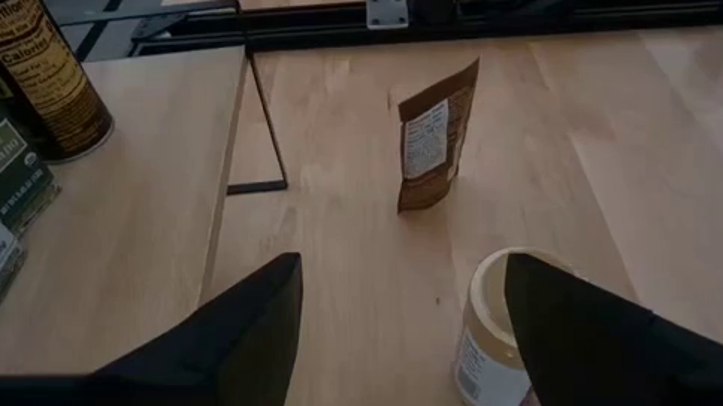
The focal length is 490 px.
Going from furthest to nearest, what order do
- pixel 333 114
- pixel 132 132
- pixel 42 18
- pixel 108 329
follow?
pixel 333 114, pixel 132 132, pixel 42 18, pixel 108 329

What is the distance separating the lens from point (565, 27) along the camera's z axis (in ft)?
1.885

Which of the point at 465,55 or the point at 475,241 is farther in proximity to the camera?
the point at 465,55

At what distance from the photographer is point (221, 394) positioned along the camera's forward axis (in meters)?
0.062

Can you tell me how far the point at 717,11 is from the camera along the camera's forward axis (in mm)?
565

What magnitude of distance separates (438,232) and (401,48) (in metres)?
0.276

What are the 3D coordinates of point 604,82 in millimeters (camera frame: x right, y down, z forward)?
(261, -129, 514)

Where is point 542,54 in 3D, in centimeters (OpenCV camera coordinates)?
(21.0, -17.2, 55.4)

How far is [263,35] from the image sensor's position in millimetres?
592

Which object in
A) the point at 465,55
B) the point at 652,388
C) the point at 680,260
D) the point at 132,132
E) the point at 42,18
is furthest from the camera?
the point at 465,55

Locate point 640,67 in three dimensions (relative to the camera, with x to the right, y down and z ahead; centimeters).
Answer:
(30.8, -15.0, 52.7)

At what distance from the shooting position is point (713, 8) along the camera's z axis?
56.7cm

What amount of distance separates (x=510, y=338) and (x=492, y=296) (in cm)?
2.2

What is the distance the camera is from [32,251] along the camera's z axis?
229 mm

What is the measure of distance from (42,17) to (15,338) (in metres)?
0.151

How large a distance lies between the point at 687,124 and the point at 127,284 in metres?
0.503

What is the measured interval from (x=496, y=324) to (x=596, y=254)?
0.605 feet

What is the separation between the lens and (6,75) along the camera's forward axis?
22.7 cm

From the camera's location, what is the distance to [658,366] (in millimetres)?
61

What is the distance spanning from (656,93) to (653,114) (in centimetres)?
3.6

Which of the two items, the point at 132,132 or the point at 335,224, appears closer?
the point at 132,132

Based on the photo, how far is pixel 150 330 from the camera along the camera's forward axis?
19.9 centimetres

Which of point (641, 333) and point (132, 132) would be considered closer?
point (641, 333)
